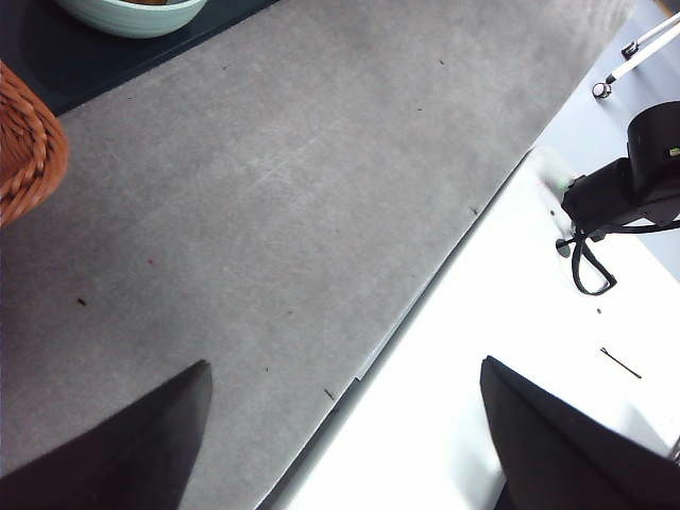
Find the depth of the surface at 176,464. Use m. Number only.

0.102

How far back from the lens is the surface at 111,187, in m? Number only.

0.295

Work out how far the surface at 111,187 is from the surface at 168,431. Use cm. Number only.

23.8

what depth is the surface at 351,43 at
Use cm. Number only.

43.4

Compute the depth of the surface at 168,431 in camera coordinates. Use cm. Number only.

9.7

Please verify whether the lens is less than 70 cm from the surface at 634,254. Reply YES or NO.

YES

